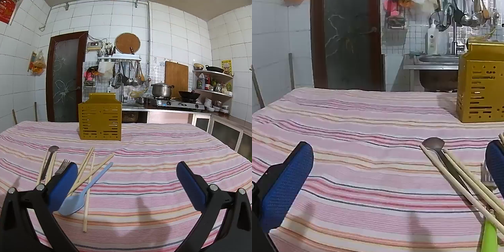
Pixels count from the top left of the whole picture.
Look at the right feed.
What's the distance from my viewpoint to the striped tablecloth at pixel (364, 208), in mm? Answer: Around 223 mm.
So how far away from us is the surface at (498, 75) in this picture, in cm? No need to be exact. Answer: It's about 36 cm away.
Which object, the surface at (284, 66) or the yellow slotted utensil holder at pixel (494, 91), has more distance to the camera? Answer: The surface at (284, 66) is deeper.
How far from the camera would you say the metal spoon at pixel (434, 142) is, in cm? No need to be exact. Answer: I'd estimate 34 cm.
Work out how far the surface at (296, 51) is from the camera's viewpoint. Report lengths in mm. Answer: The camera is 1754 mm from the surface at (296, 51).
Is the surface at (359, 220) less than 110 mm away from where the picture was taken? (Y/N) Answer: N
